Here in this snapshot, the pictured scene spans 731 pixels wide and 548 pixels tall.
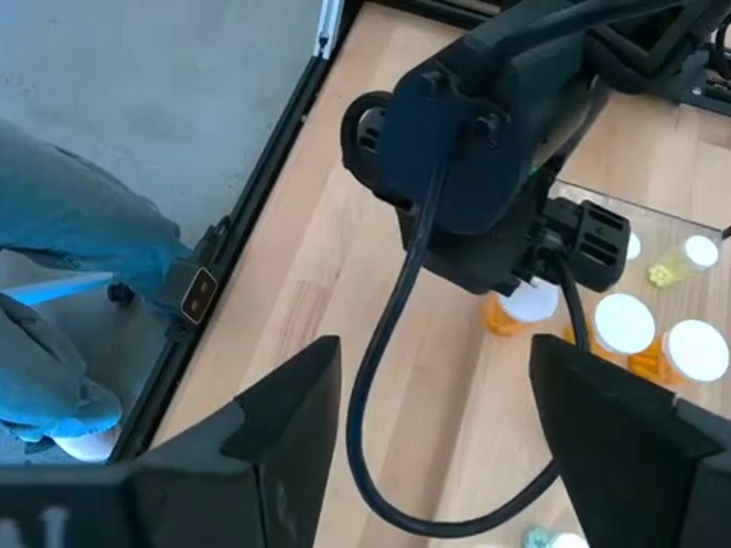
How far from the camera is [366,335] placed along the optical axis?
0.458 m

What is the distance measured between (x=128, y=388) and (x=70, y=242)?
1.706ft

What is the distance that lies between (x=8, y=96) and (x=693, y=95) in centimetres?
180.3

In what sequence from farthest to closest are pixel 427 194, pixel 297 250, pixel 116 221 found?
pixel 116 221 > pixel 297 250 > pixel 427 194

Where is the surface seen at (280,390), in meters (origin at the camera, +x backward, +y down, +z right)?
(-0.078, 0.018, -0.013)

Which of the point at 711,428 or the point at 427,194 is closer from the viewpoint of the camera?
the point at 711,428

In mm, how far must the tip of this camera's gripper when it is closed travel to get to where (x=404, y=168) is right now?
108

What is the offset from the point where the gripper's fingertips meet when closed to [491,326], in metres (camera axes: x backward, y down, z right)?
(-0.307, 0.026, 0.092)

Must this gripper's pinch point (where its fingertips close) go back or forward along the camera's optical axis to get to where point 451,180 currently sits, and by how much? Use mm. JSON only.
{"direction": "forward", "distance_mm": 80}

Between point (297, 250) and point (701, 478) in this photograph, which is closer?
point (701, 478)

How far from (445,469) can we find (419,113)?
330 millimetres

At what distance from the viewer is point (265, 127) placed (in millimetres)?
1498

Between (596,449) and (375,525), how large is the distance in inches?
14.57

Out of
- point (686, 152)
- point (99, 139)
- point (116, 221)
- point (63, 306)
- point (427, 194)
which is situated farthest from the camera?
point (99, 139)

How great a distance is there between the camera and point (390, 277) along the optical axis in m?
0.480

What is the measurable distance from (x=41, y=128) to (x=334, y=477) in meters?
1.550

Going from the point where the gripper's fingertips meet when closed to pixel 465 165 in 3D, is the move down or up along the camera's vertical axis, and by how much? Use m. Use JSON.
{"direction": "up", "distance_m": 0.059}

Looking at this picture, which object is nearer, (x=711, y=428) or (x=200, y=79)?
(x=711, y=428)

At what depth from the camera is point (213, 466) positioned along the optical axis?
5.6 cm

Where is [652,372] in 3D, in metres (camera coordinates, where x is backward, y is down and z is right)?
(-0.385, 0.079, 0.232)

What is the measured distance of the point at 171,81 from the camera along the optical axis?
1.562m

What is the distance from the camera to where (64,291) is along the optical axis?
48.90 inches

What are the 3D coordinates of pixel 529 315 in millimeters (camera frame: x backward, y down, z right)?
(-352, 30, 119)

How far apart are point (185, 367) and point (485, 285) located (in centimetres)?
31.5

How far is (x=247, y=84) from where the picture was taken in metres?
1.561

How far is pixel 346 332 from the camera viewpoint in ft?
1.508

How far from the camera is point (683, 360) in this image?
341mm
